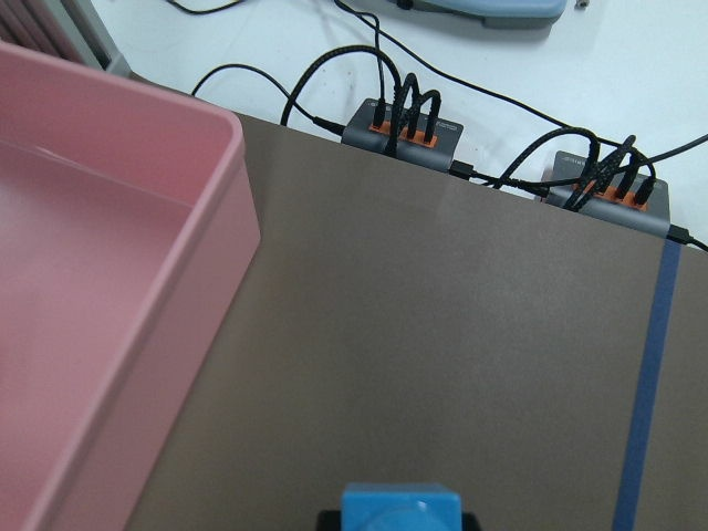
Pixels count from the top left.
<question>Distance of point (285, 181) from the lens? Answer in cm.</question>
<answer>~33.2 centimetres</answer>
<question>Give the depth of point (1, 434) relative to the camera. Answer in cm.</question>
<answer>~27.4 centimetres</answer>
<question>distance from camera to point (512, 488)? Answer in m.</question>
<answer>~0.260 metres</answer>
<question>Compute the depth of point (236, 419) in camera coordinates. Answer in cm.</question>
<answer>~27.5 centimetres</answer>
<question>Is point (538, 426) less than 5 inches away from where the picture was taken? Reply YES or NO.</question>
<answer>NO</answer>
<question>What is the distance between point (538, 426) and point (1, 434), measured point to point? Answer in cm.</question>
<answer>~28.7 centimetres</answer>
